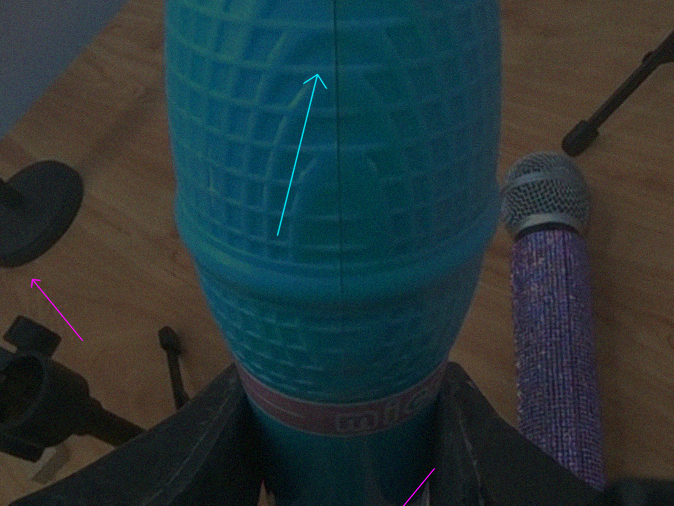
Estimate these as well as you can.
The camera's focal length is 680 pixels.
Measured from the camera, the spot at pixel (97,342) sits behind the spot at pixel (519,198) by 14.7 cm.
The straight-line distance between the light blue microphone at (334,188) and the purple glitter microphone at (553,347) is 27.4 cm.
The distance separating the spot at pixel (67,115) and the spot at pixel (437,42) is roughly 70.9 cm.
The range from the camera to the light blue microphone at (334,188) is 7.5 cm.
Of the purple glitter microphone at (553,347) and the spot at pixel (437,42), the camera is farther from the purple glitter microphone at (553,347).
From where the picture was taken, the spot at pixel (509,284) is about 39.4 cm away.
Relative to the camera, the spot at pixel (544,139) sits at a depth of 43.9 cm.
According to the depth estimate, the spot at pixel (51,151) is 68.7 cm from the camera.
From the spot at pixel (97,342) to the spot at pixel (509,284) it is 30.9 cm.
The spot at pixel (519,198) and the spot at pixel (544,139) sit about 9.0 cm from each other.
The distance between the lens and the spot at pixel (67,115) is 71.1 cm.
